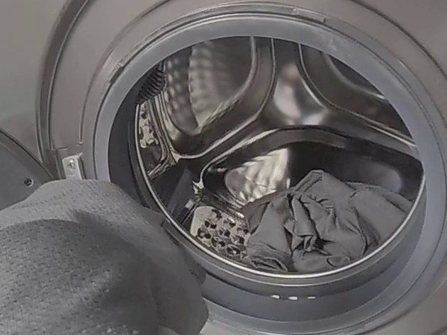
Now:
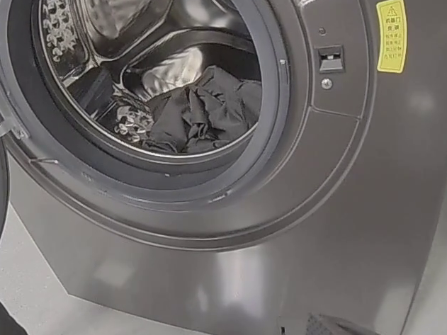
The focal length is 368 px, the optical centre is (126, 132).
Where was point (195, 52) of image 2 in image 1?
[286, 150]
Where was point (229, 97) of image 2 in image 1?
[338, 204]
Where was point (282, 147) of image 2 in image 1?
[435, 277]
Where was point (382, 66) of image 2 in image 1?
out of view
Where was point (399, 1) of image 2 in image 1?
out of view
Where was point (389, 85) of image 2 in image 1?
out of view
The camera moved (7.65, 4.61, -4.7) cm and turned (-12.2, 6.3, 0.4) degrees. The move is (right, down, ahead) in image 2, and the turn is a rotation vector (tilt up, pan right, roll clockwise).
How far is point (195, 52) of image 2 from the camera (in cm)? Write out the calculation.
Same point in image 1: (286, 150)
Lens distortion: too large to triangulate
Estimated depth: about 61.4 cm
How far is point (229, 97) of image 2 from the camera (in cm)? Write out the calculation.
Same point in image 1: (338, 204)
Lens distortion: too large to triangulate
Estimated depth: about 49.5 cm
